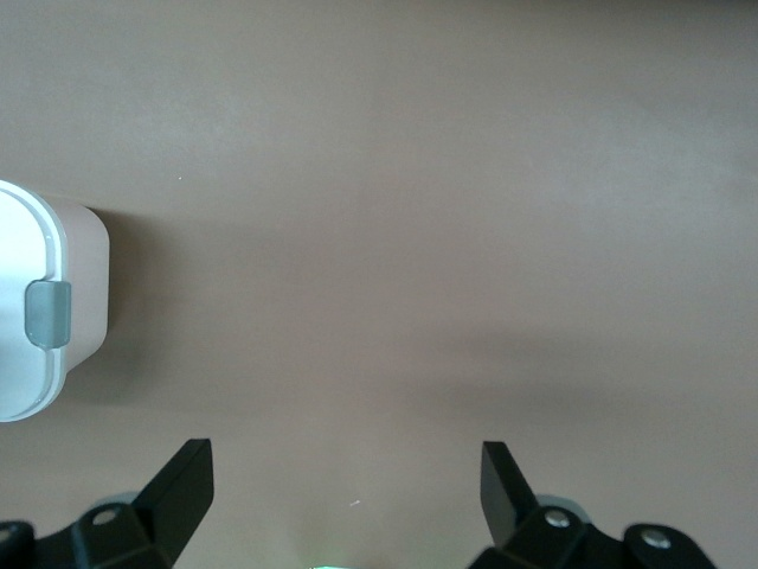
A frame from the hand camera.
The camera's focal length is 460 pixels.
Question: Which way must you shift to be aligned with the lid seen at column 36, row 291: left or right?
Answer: Left

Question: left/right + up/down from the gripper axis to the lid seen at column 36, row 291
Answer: 295 mm to the left and 28 mm up

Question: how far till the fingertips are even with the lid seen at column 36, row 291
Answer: ~247 mm

